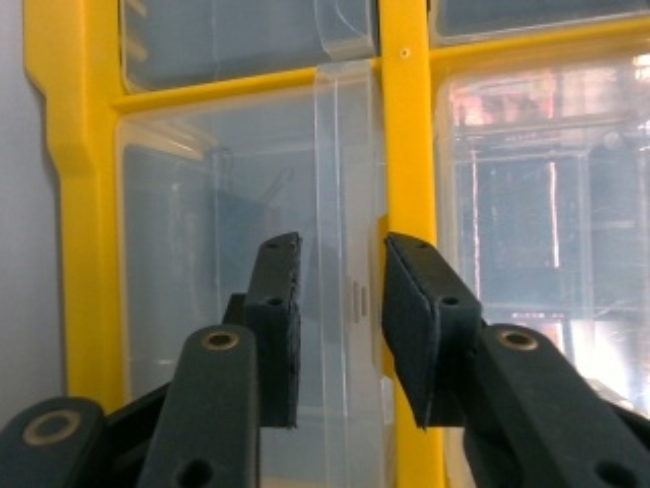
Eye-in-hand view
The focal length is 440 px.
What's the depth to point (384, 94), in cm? 11.1 centimeters
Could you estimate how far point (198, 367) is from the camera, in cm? 6.2 centimeters
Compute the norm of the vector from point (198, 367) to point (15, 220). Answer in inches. 3.9 inches
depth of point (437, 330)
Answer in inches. 2.8 inches
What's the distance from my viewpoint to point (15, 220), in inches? 4.9 inches
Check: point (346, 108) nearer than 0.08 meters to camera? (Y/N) N
